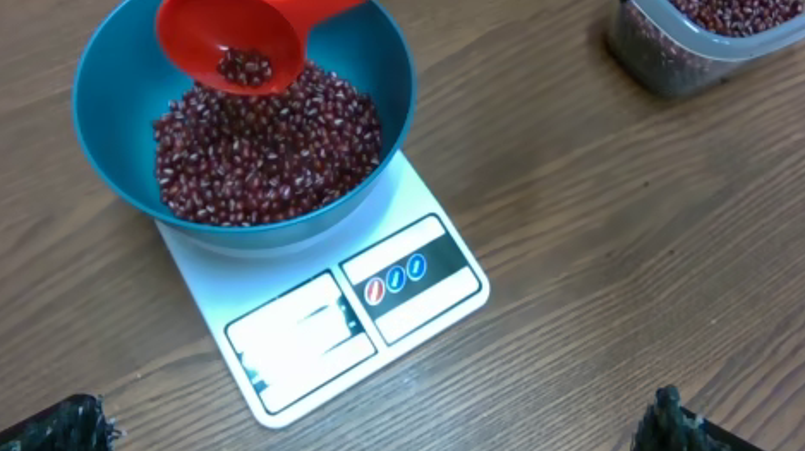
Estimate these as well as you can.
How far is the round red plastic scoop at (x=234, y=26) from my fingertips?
About 19.9 centimeters
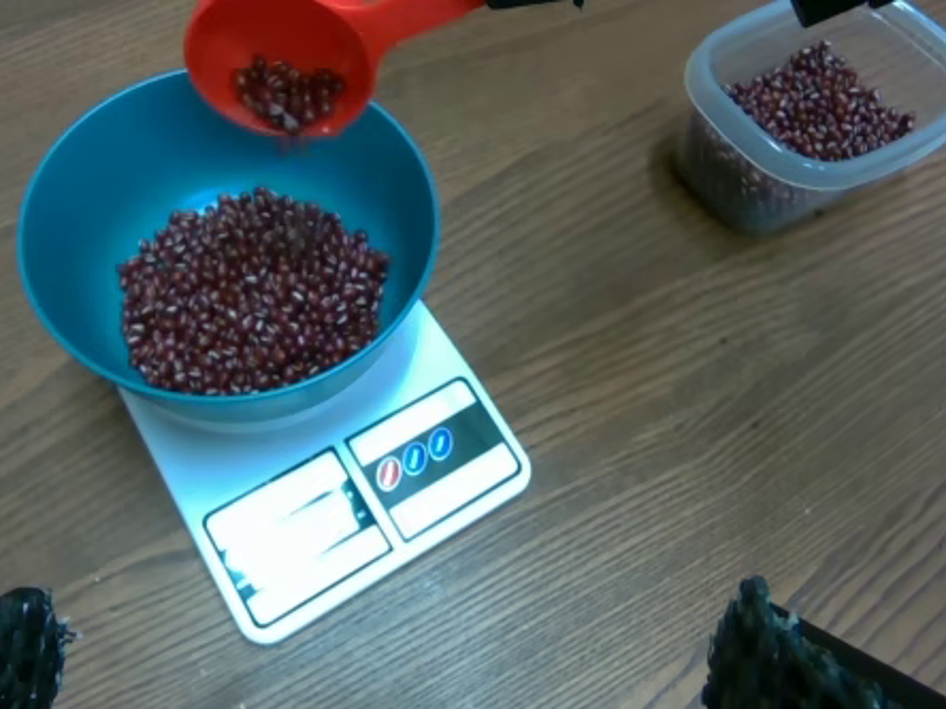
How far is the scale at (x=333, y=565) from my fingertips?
About 21.7 centimeters
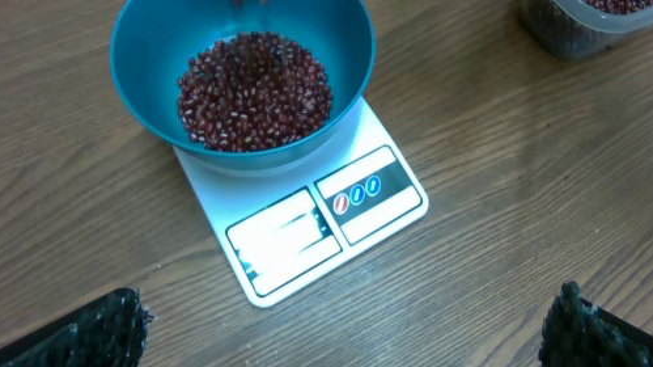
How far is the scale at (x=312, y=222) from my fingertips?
About 22.0 centimeters
